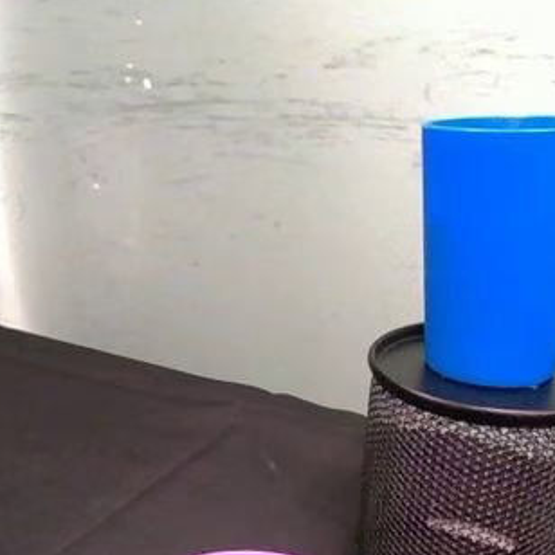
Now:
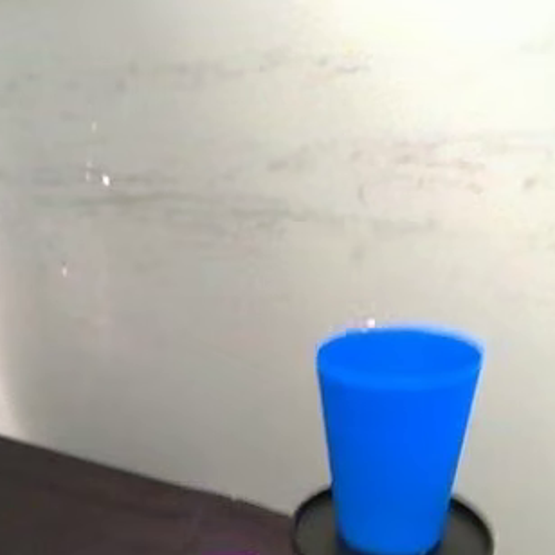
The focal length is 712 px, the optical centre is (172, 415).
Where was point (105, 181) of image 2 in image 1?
[146, 84]
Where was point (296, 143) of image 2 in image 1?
[360, 37]
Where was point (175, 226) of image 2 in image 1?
[219, 134]
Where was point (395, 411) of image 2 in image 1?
[534, 166]
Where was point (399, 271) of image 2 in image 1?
hidden
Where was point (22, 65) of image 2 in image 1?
out of view
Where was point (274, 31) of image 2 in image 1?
out of view
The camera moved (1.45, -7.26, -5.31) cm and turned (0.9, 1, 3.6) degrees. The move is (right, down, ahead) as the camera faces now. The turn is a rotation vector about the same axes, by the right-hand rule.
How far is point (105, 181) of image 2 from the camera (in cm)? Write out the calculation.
In image 1: (146, 84)
Lens distortion: small
With the camera's turn undone = (146, 84) rotated by (-0.9, -1, -3.6) degrees = (114, 100)
Disparity in y = 100 - 181 = -81 px
Pixels from centre = 100 - 415 = -315 px
Depth = (focal length × move down - pixels from centre × move ahead) / disparity = (712 × (-7.26) - (-315) × (-5.31)) / (-81) = (-5169.12 - 1672.65) / (-81) = -6841.77 / (-81) = 84.5 cm
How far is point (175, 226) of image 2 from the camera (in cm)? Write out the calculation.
In image 1: (219, 134)
Lens distortion: small
With the camera's turn undone = (219, 134) rotated by (-0.9, -1, -3.6) degrees = (189, 145)
Disparity in y = 145 - 226 = -81 px
Pixels from centre = 145 - 415 = -270 px
Depth = (focal length × move down - pixels from centre × move ahead) / disparity = (712 × (-7.26) - (-270) × (-5.31)) / (-81) = (-5169.12 - 1433.7) / (-81) = -6602.82 / (-81) = 81.5 cm
